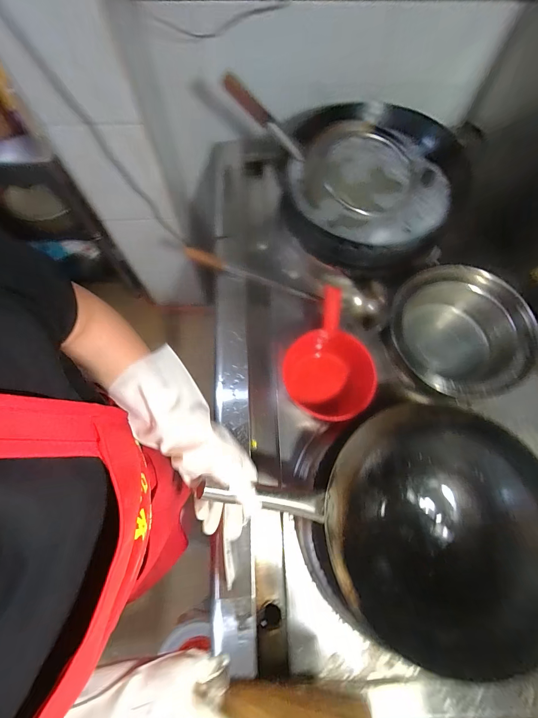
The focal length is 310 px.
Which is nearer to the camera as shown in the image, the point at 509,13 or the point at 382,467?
the point at 382,467

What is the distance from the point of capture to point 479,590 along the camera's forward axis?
480 millimetres

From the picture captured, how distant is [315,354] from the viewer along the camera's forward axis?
2.290 ft

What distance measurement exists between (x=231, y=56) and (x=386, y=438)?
1.023 metres

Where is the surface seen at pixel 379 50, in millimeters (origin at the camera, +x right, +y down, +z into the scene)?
(286, -798, 798)

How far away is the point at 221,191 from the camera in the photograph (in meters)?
1.003

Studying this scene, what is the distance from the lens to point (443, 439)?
1.846 ft

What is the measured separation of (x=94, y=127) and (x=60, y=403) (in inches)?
32.95

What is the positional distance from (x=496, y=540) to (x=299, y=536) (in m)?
0.328

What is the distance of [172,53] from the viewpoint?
76.1cm

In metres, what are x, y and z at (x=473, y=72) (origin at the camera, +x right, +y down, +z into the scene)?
(0.536, -0.750, 0.809)

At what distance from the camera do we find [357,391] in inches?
23.26

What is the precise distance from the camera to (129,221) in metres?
1.006

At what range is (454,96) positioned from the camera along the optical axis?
872 mm

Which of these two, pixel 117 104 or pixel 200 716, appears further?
pixel 117 104

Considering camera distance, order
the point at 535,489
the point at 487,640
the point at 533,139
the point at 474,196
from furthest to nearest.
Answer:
the point at 474,196, the point at 533,139, the point at 535,489, the point at 487,640

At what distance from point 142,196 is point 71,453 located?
919 mm

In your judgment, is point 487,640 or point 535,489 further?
point 535,489

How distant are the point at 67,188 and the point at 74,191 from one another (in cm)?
3.0

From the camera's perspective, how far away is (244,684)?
1.331 ft

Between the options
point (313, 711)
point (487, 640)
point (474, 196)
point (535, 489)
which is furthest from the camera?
point (474, 196)

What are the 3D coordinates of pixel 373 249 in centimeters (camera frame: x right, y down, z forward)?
(23.1, -24.2, 68.2)

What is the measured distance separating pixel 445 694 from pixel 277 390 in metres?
0.576
